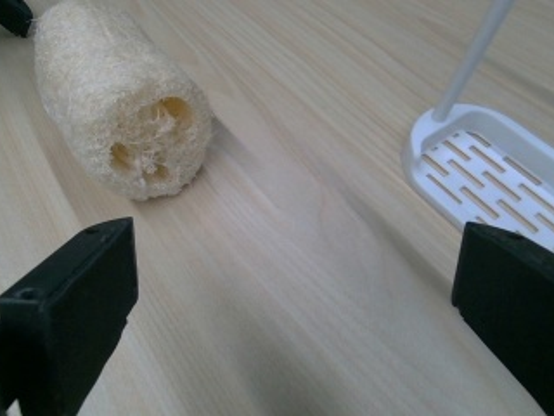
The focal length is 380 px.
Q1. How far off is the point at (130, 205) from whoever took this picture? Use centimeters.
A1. About 18.5 centimeters.

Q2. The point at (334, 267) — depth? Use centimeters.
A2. Its depth is about 17.2 centimeters.

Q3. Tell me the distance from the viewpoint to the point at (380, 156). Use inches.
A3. The point at (380, 156) sits about 8.2 inches away.

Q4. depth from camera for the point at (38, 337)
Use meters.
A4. Looks like 0.057 meters.

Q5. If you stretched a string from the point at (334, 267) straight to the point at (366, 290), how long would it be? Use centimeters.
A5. Estimated: 1.6 centimeters.

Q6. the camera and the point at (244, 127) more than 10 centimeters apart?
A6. yes

